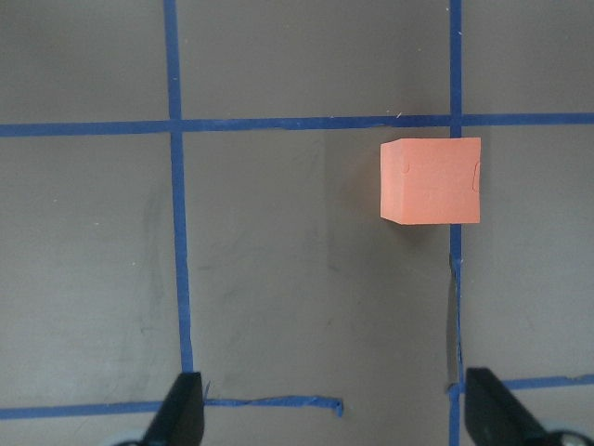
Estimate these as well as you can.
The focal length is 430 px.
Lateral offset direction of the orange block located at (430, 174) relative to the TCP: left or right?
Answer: Right
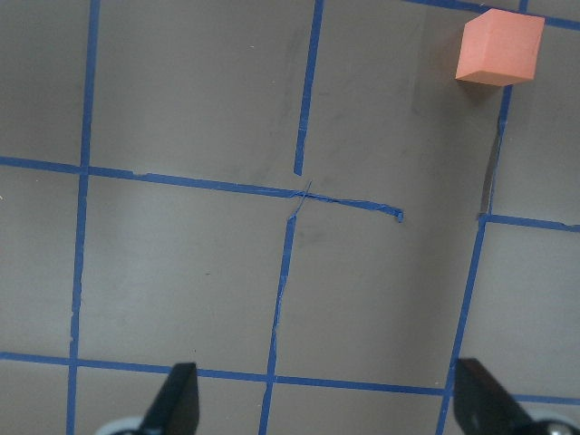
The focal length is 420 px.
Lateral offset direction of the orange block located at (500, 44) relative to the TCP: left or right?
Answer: Right
